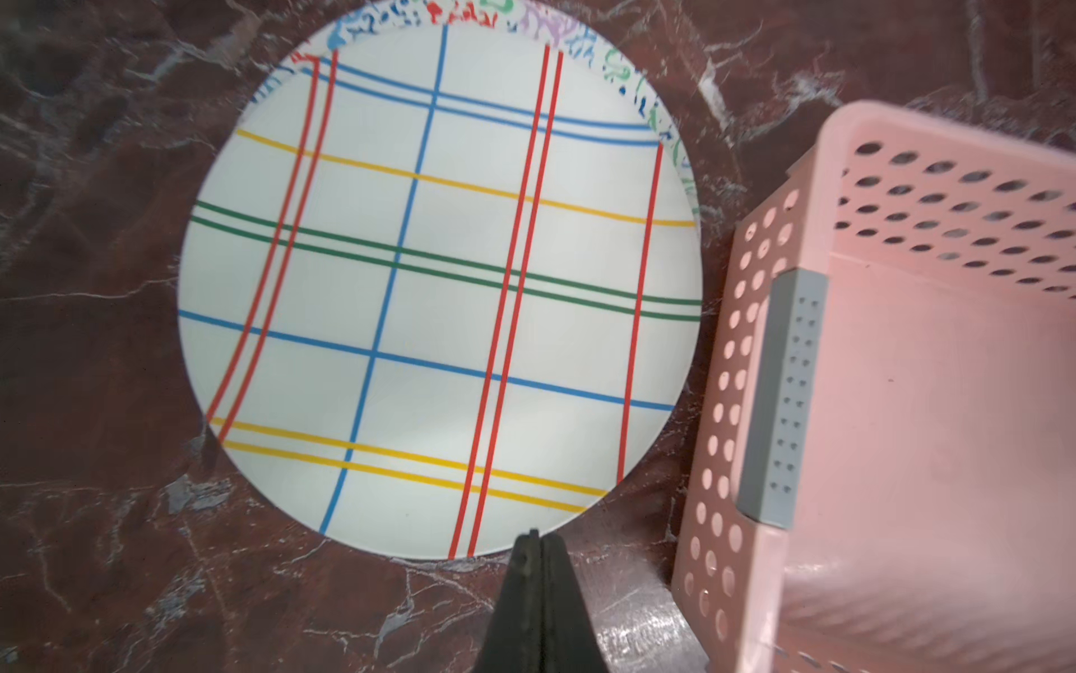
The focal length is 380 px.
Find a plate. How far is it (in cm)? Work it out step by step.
Pixel: (412, 396)
Endpoints: (179, 287), (700, 273)
Span in pixels = √((700 − 179)² + (287 − 273)²) = 521 px
Actual span ≈ 25.5 cm
Depth = focal length × actual span ÷ span in pixels = 380 × 25.5 ÷ 521 = 18.6 cm
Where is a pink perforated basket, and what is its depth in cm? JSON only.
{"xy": [917, 571], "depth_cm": 19.5}
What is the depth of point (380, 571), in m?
0.187
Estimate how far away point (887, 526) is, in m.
0.197
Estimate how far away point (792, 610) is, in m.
0.189
